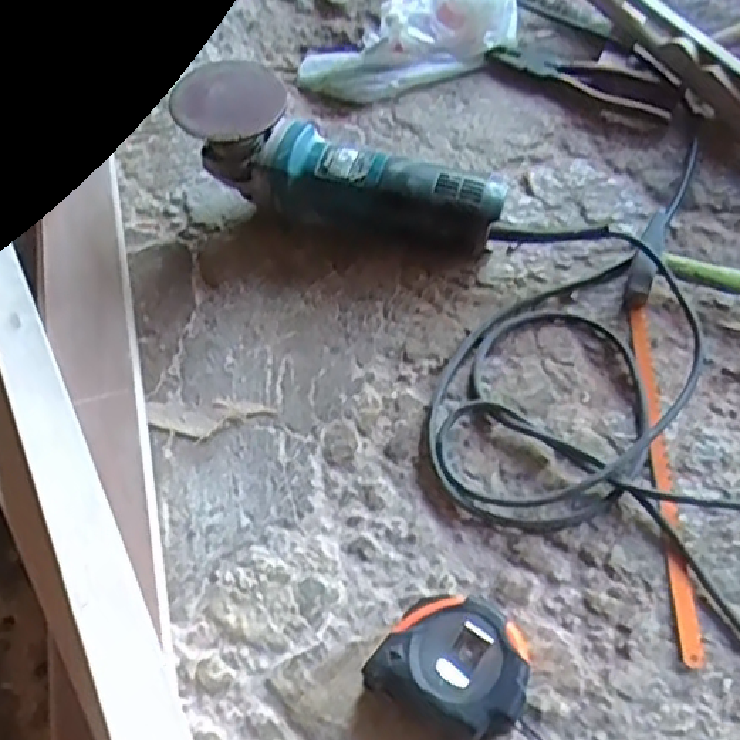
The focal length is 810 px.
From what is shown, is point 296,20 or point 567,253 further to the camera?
point 296,20

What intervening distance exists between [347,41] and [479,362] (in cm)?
44.9

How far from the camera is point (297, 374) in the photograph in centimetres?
62.0

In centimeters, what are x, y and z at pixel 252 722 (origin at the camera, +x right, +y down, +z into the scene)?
(-7.0, 20.9, 48.9)

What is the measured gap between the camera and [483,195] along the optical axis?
638 millimetres

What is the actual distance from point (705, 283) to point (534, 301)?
0.135m

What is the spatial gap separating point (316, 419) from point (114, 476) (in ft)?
0.476

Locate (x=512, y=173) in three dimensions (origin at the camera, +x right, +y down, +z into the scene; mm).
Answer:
(129, -178, 734)

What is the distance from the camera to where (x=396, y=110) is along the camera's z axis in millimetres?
780

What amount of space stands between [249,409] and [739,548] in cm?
35.1

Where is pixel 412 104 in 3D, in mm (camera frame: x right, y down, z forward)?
(41, -258, 784)

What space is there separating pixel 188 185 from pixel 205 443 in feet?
0.867

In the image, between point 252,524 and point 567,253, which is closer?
point 252,524

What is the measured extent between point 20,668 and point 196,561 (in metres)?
0.120

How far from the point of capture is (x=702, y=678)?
1.587 ft

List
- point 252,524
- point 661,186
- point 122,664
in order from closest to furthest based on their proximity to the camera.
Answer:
point 122,664 → point 252,524 → point 661,186

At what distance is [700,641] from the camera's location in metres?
0.493

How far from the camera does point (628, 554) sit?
0.527 metres

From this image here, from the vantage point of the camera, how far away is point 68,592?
471 millimetres

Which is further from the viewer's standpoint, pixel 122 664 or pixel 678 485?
pixel 678 485

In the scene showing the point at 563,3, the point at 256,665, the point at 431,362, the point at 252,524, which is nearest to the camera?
the point at 256,665

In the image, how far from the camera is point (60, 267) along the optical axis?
2.130 ft

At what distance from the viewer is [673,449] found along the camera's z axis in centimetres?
57.4
